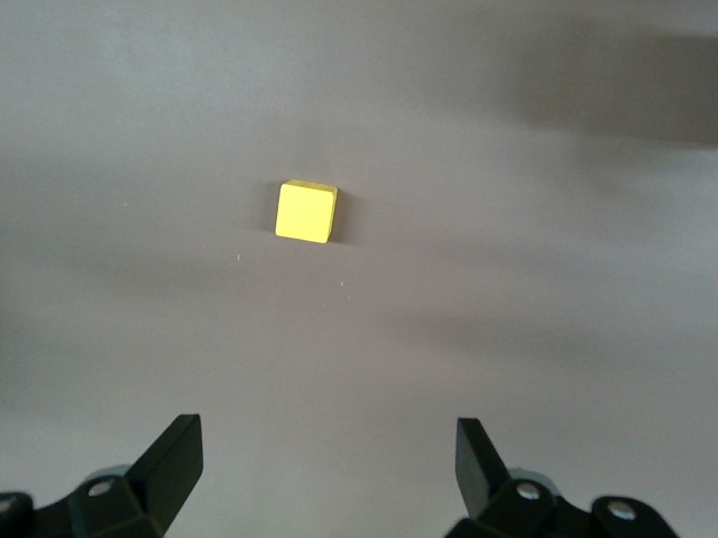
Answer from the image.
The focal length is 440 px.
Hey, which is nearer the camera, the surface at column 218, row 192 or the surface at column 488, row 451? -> The closer one is the surface at column 488, row 451.
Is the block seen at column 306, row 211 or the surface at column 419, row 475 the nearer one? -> The block seen at column 306, row 211 is nearer.
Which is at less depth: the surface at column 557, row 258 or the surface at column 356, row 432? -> That would be the surface at column 557, row 258.
